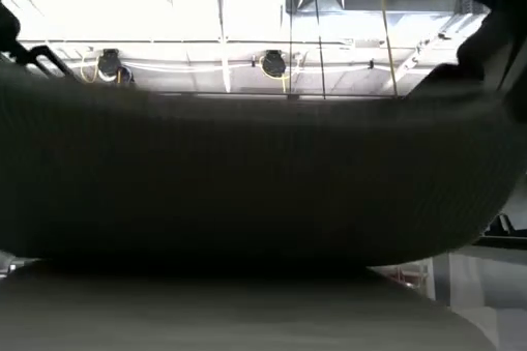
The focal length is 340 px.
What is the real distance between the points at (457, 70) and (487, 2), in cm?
3.8
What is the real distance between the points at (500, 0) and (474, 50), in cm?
4.0
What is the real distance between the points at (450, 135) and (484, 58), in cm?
7.4
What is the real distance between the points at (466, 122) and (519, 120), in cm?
12.1
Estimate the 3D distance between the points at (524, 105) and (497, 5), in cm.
10.9
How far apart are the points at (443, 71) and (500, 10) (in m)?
0.04
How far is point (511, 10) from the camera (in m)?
0.18
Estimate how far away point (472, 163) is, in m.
0.22
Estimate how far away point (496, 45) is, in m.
0.16
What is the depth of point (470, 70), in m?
0.18
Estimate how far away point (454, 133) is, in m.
0.23
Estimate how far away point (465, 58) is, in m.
0.18
